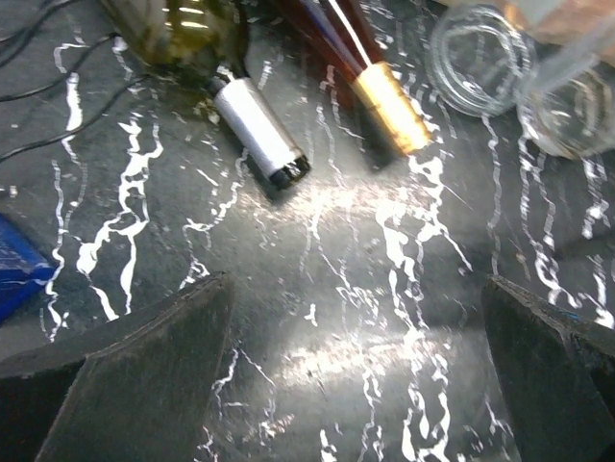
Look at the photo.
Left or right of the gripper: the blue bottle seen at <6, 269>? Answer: left
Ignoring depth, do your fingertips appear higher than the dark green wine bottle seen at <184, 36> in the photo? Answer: no
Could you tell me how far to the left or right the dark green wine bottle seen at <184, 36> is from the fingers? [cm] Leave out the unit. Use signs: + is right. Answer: -10.1
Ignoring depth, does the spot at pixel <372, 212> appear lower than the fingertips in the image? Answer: no
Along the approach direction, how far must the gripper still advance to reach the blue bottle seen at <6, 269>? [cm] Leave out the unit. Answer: 5.1
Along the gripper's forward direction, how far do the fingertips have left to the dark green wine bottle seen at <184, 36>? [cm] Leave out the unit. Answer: 16.1
